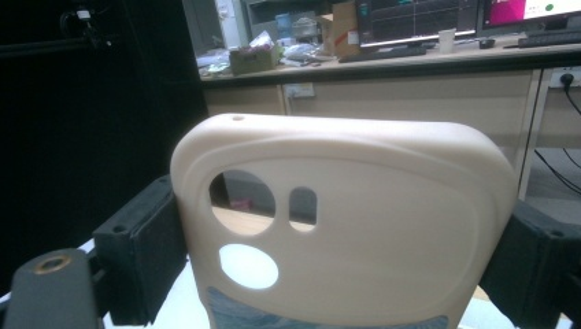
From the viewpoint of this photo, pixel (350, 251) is 8 centimetres away.
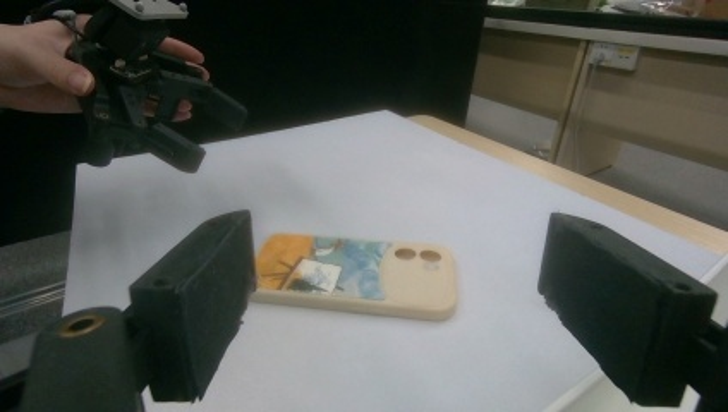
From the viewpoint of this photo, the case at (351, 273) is 30 centimetres away.
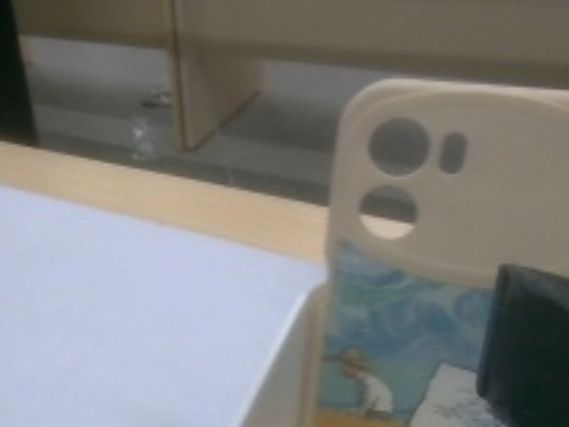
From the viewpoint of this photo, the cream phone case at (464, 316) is 20 centimetres away.
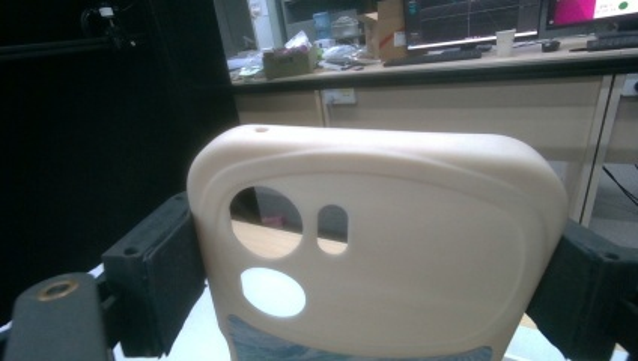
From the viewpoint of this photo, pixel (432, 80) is 133 centimetres away.
